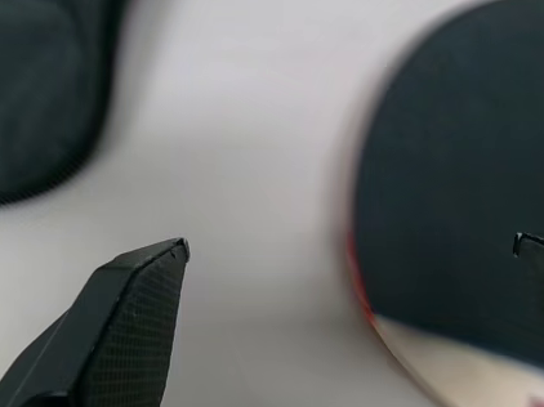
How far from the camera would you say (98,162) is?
0.631ft

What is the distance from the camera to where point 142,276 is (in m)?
0.080

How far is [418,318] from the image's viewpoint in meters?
0.150

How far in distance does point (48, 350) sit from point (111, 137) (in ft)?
0.471

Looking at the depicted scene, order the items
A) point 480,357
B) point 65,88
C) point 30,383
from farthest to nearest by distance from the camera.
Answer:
point 65,88 → point 480,357 → point 30,383

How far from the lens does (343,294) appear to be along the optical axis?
16.4cm

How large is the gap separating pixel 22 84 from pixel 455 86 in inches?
6.69

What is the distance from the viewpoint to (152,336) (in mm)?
84

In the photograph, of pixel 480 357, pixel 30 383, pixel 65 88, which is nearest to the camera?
pixel 30 383

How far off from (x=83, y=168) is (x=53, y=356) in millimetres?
138

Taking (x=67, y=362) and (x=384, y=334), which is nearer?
(x=67, y=362)

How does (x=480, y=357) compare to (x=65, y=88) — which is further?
(x=65, y=88)

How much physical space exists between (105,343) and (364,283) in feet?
0.337

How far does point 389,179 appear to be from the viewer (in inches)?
6.83

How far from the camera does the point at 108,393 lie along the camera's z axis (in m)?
0.067

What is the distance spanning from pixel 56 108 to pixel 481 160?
0.525 ft

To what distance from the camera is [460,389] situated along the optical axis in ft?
0.474

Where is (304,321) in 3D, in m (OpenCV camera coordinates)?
(0.010, 0.037, 0.158)

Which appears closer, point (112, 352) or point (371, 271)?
point (112, 352)

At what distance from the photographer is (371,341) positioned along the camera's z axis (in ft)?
0.509

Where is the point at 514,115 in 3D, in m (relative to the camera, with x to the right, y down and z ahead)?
(0.093, -0.034, 0.188)

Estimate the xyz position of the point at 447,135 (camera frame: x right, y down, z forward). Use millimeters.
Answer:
(65, -25, 183)

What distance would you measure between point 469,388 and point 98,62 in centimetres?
17.7
